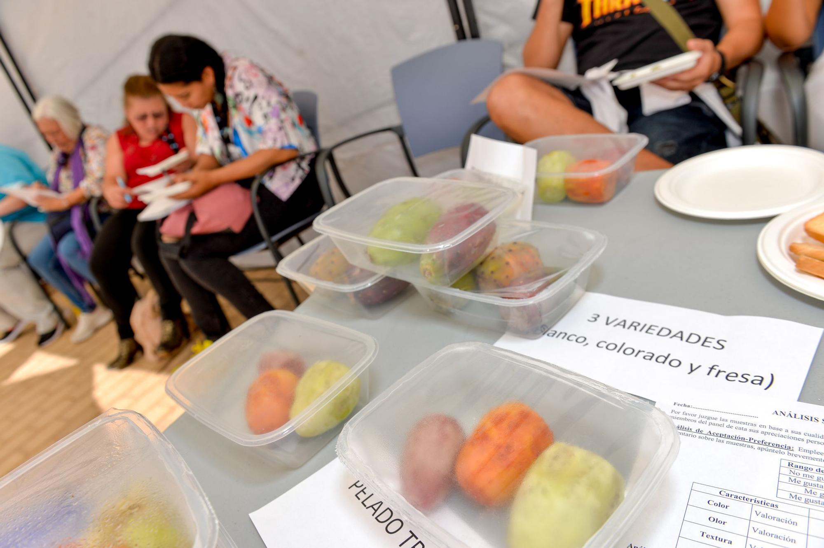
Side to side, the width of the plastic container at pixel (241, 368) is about 12.1 centimetres.
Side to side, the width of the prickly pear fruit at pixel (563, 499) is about 5.0 centimetres.
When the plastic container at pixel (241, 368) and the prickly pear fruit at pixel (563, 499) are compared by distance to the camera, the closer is the prickly pear fruit.
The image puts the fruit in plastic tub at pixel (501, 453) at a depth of 31.7 centimetres.
